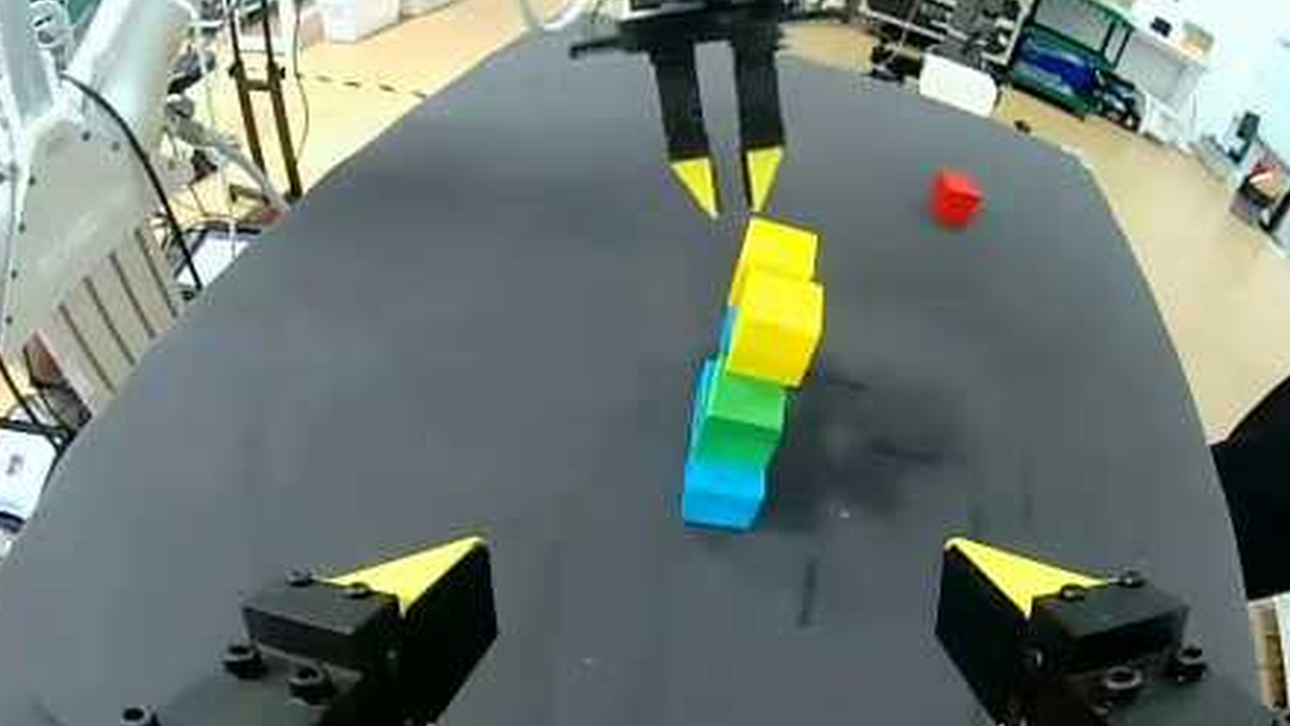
Prompt: In a photo editor, should I drag the red cube at x=950, y=198 right or left to bring it horizontally closer to the green cube at x=741, y=412?
Response: left

Prompt: If some code reports x(the red cube at x=950, y=198) < x(the green cube at x=741, y=412) for this photo, which way across the image, left or right, does its x-axis run?
Response: left

Prompt: Treated as a south-up map, would the red cube at x=950, y=198 lie to the north of the yellow cube at x=783, y=310?
Response: no

